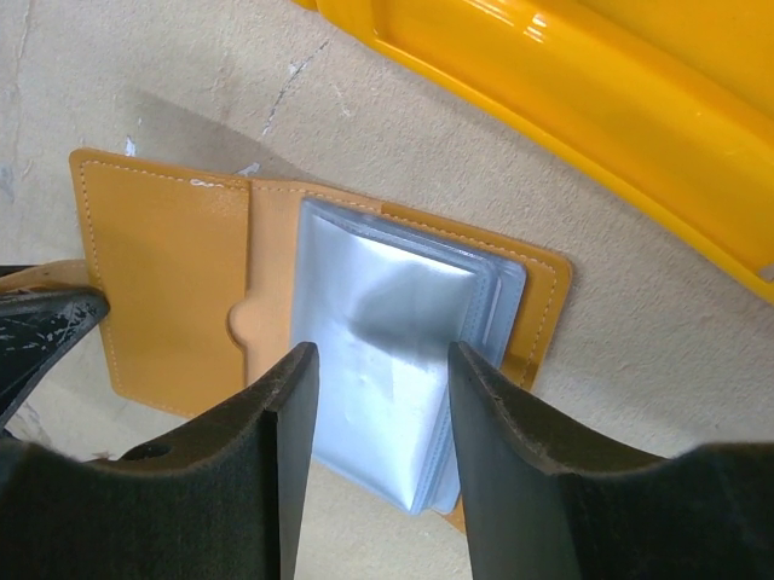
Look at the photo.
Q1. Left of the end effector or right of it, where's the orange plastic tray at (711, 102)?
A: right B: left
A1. A

